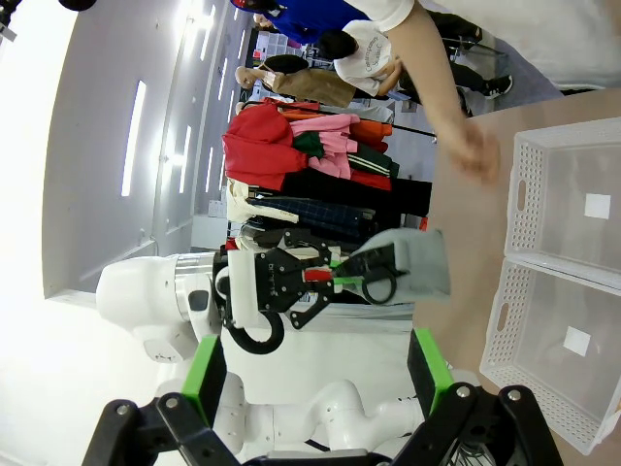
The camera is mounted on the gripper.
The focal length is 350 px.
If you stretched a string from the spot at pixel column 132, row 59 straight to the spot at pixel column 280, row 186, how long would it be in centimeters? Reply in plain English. As the crow flies, the spot at pixel column 132, row 59 to the spot at pixel column 280, row 186 is 191 centimetres.
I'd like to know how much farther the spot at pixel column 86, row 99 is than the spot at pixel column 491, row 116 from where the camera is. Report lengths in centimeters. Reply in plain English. The distance from the camera to the spot at pixel column 86, row 99 exceeds that to the spot at pixel column 491, row 116 by 117 centimetres.
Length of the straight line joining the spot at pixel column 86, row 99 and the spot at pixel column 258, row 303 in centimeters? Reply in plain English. Measured in 3D, the distance from the spot at pixel column 86, row 99 to the spot at pixel column 258, row 303 is 224 centimetres.
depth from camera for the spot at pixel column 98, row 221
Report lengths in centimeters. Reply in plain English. The distance between the camera and the spot at pixel column 98, row 221 comes out to 235 centimetres.
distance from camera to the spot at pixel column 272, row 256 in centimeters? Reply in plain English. Judging by eye, the spot at pixel column 272, row 256 is 44 centimetres from the camera.
